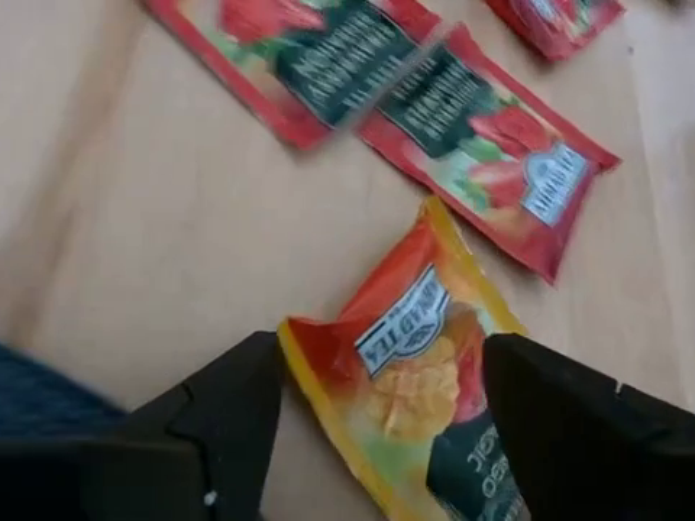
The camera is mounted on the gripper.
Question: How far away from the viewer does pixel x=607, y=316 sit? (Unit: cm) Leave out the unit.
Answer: 15.3

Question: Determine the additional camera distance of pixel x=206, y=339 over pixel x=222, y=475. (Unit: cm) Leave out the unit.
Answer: 3.9

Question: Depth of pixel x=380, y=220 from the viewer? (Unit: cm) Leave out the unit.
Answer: 13.2

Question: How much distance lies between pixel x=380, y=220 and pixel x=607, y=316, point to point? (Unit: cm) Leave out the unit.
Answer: 8.4

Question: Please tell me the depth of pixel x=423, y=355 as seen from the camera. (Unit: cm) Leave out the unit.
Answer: 11.4

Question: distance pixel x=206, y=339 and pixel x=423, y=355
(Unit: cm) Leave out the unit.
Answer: 5.1

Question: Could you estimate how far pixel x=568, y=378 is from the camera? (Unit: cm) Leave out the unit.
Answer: 7.8

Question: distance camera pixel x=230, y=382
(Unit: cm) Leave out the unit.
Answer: 7.4

